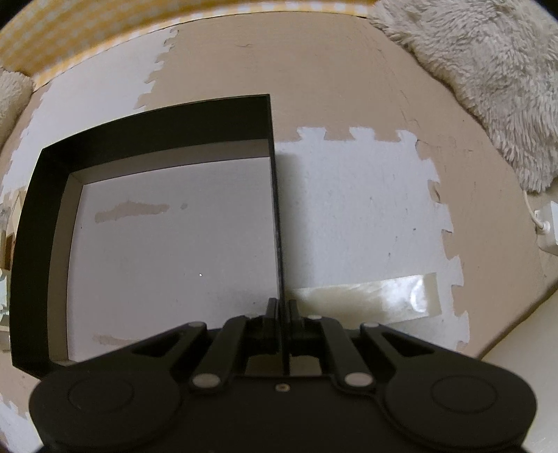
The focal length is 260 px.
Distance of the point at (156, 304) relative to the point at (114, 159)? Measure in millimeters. Close to 120 mm.
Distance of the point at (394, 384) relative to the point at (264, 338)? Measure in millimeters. Close to 55 mm.
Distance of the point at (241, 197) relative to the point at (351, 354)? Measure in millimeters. Close to 149 mm.
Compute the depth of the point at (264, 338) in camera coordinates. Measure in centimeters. 9.3 cm, roughly.
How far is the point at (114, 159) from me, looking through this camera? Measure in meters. I'd say 0.167 m.
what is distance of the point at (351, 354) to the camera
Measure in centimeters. About 6.8 cm.
